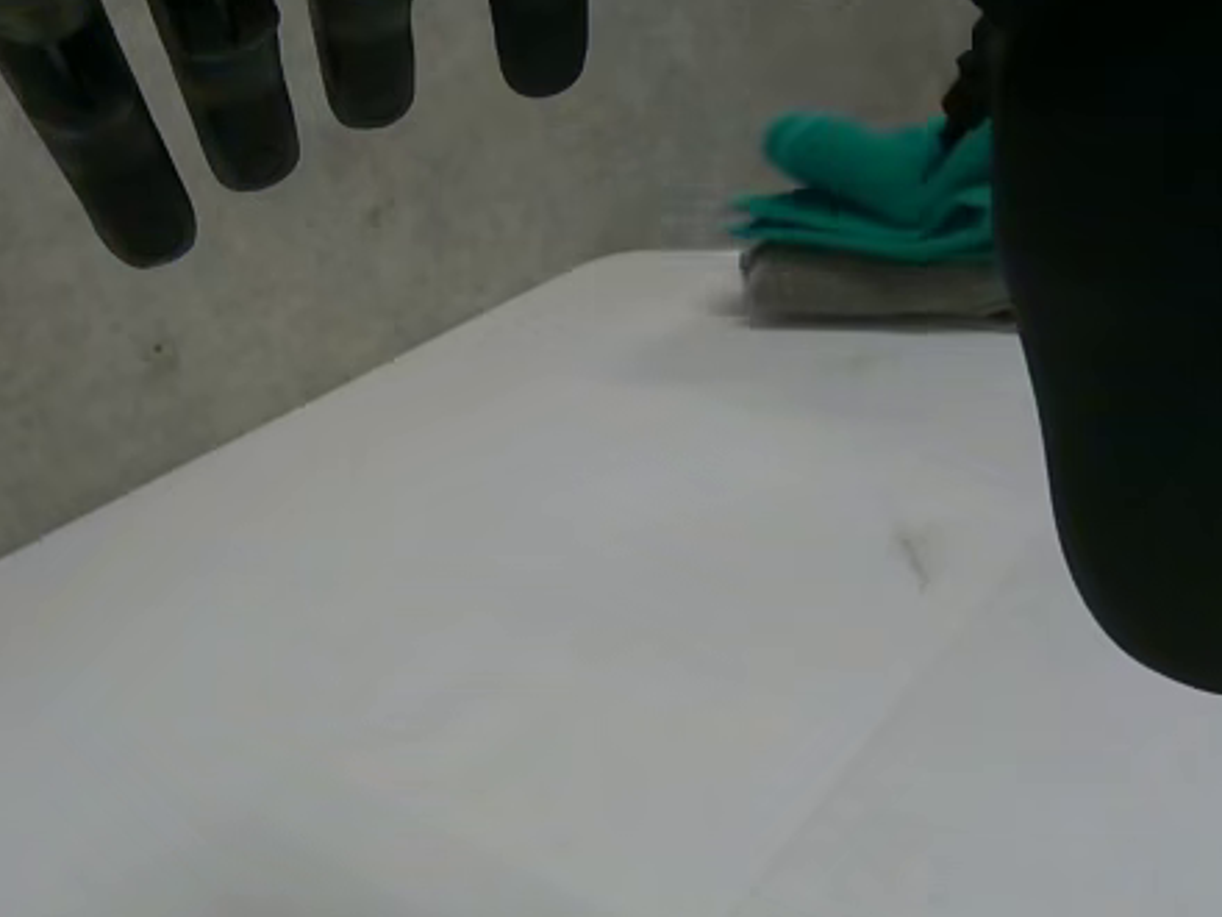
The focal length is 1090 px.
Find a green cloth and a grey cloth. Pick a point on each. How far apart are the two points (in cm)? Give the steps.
Green cloth: at (895, 195), depth ≈ 60.4 cm
Grey cloth: at (790, 279), depth ≈ 65.4 cm
Offset across the image ≈ 6.1 cm
Depth offset = 65.4 - 60.4 = 5.0 cm
Distance = √(offset across the image² + depth offset²) = √(6.1² + 5.0²) = 7.9 cm
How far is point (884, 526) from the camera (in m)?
0.440
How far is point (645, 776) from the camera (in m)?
0.337
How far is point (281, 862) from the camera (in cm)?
33.8
